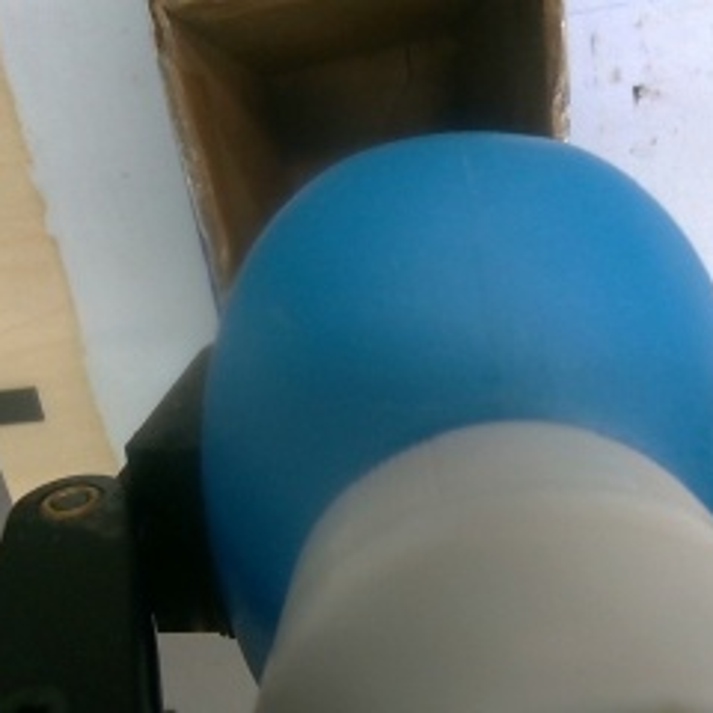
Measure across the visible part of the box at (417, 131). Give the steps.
Physical span ≈ 9.8 cm
Endpoints: (183, 148), (562, 121)
Apparent span = √((562 − 183)² + (148 − 121)²) = 380 px
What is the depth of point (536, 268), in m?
0.080
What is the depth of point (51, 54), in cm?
31.8
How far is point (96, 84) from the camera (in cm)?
32.1
